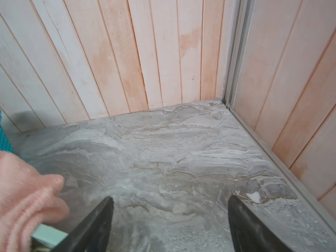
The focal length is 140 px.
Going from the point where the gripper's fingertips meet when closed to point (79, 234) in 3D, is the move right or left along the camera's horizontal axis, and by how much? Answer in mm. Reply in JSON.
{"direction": "left", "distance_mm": 38}

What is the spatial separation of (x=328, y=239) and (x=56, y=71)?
0.632m

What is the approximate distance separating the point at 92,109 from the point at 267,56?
0.508 metres

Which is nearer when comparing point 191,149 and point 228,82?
point 191,149

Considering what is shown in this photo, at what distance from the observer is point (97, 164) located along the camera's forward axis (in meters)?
0.325

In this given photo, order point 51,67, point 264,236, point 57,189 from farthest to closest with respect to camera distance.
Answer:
point 51,67 > point 57,189 > point 264,236

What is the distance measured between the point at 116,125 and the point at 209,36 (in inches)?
14.27

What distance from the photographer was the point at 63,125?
0.457 metres

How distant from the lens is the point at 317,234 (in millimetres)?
199

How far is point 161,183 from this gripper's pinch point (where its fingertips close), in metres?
0.183

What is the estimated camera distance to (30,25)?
328 mm

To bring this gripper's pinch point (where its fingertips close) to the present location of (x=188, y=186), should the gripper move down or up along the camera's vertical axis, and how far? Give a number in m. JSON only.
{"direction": "down", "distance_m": 0.055}

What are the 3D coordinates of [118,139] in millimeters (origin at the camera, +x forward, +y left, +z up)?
(380, 131, -33)

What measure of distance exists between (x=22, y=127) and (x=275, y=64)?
735 millimetres

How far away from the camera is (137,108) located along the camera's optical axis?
0.484m

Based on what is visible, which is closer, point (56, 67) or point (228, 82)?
point (56, 67)

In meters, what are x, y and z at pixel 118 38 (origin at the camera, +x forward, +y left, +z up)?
(0.368, 0.129, 0.215)

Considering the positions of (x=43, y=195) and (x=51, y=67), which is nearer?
(x=43, y=195)

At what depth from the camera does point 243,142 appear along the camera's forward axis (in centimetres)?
31.8

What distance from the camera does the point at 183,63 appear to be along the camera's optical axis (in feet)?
1.399

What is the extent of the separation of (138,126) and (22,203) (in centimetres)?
26.6

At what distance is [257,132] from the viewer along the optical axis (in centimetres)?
39.2

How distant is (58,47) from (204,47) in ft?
1.273

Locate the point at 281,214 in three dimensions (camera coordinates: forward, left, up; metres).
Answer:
(0.216, -0.177, -0.128)

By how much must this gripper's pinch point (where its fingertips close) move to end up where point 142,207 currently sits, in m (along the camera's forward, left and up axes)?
(0.148, 0.043, -0.080)

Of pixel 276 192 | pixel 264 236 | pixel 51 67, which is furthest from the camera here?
pixel 51 67

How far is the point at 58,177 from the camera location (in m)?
0.216
